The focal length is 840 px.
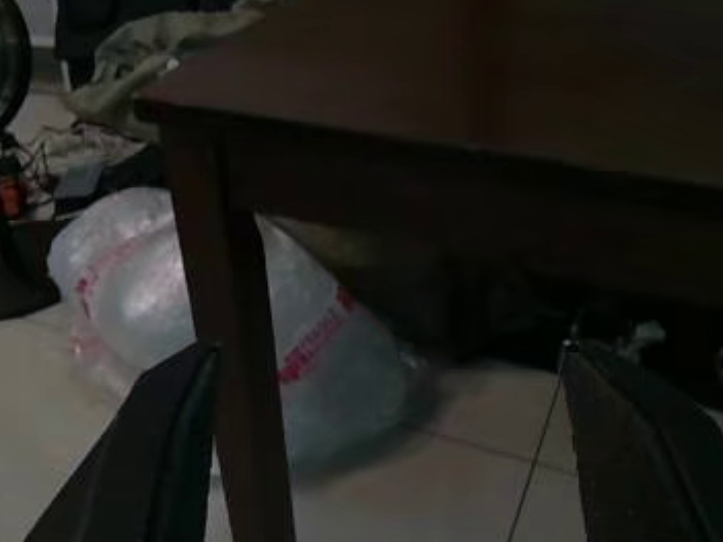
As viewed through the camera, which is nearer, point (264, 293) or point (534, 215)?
point (534, 215)

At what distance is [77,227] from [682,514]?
121.6 cm

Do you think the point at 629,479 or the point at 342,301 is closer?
the point at 629,479

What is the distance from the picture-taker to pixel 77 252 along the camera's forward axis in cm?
116.2

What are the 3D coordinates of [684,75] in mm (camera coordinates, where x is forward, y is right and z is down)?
(463, 173, -106)

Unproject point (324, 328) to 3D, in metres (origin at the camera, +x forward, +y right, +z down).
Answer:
(1.084, -0.049, 0.074)

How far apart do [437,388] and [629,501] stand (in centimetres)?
115.8

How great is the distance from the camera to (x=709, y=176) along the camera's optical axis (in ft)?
1.216

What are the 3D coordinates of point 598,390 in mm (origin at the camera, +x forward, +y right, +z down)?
(100, 27, 14)

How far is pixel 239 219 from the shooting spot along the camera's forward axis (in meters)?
0.508

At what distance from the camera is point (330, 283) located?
1102mm

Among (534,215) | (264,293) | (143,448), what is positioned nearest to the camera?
(143,448)

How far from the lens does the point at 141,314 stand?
1.003 m

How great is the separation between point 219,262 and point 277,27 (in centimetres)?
16.9

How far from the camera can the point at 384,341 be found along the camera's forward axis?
3.778 ft

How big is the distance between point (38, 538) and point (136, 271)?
99.8cm

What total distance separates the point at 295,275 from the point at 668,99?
0.685 metres

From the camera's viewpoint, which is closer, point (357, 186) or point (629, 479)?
point (629, 479)

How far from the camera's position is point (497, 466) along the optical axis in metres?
1.112

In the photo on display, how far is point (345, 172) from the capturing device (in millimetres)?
443

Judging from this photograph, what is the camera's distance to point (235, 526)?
674mm

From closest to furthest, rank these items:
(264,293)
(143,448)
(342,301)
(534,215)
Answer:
(143,448)
(534,215)
(264,293)
(342,301)

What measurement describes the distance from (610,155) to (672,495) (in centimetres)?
32.7
